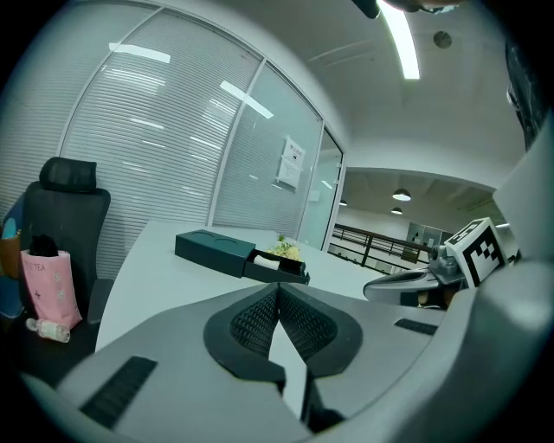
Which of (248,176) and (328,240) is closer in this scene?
(248,176)

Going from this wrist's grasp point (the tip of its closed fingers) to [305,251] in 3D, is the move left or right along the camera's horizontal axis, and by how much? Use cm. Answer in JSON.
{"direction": "right", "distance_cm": 17.5}

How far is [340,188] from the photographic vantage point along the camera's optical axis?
8.229ft

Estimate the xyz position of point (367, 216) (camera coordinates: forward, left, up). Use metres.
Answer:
(3.564, -2.751, 0.146)

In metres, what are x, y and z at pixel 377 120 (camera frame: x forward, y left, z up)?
(2.119, -2.301, 2.326)

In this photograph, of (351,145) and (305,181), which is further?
(351,145)

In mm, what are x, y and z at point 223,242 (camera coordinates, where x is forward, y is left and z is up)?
(425, 184, -73)

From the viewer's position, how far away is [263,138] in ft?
3.51

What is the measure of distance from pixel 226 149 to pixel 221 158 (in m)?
0.08

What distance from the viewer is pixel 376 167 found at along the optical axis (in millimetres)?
2164

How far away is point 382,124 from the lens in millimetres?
2066

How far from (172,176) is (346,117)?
336.7 cm

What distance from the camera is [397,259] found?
251.7cm

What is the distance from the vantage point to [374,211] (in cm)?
344.4

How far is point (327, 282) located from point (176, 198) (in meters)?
0.96

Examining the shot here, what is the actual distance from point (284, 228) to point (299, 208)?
33.8cm

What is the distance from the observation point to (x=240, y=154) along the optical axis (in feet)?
3.16

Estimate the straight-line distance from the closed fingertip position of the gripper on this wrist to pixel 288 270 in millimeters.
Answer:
390

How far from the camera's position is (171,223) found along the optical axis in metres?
0.68

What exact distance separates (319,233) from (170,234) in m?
2.26

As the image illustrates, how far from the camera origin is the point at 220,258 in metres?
0.36

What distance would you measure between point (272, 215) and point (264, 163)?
1.668ft

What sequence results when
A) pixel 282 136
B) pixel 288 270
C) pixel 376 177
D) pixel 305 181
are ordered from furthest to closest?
pixel 376 177, pixel 305 181, pixel 282 136, pixel 288 270

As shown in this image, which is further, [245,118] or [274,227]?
[274,227]

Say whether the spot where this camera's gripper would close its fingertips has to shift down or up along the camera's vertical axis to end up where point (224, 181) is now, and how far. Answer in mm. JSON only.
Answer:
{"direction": "up", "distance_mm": 359}

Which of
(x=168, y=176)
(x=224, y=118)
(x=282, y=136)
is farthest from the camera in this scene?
(x=282, y=136)

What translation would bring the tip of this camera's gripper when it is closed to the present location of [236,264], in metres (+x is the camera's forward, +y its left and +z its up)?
(0.246, 0.126, -0.070)
